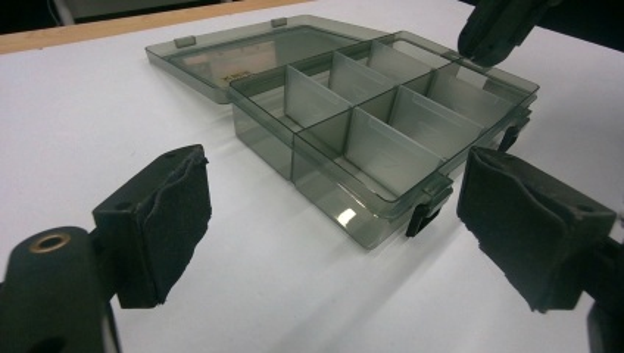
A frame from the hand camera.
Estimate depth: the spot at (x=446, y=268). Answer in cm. The camera is 16.9 centimetres from the spot at (x=446, y=268).
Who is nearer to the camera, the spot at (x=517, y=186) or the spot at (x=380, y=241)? the spot at (x=517, y=186)
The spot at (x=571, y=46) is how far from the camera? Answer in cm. Around 46.7 centimetres.
